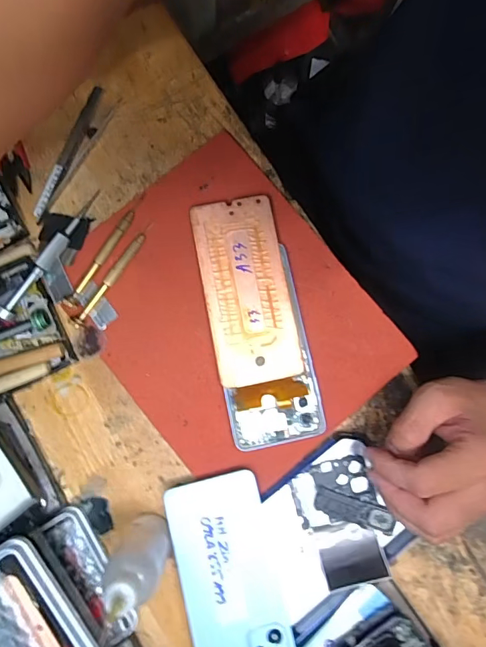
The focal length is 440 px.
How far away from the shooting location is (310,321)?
0.368 metres

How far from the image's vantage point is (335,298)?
36.9cm

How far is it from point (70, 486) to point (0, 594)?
0.302 ft

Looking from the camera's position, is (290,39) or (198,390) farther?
(290,39)

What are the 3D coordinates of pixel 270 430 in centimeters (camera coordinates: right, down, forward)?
(2.2, 8.4, 35.6)

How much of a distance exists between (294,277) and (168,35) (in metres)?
0.251

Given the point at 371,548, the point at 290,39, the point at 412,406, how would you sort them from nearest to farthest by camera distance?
the point at 412,406 → the point at 371,548 → the point at 290,39

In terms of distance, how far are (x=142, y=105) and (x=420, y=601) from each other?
0.473 meters

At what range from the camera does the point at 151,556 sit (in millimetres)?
310

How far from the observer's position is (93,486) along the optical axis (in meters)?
0.362

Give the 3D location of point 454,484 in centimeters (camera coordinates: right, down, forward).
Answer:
(13.6, 10.3, 28.9)

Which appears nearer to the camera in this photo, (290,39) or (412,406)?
(412,406)

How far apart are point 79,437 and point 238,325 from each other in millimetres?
157

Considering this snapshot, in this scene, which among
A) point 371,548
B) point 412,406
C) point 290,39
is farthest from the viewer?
point 290,39

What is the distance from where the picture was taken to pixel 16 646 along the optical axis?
276 millimetres

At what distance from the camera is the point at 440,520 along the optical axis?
0.955 ft

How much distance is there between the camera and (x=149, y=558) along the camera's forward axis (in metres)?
0.308

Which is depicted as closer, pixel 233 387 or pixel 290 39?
pixel 233 387

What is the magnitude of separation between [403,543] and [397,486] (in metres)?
0.082

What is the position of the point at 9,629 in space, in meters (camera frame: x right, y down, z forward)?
(-0.138, 0.180, 0.275)

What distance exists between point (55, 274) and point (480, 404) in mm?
350

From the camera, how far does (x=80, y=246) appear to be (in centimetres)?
36.8

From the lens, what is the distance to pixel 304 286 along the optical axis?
36.9 cm
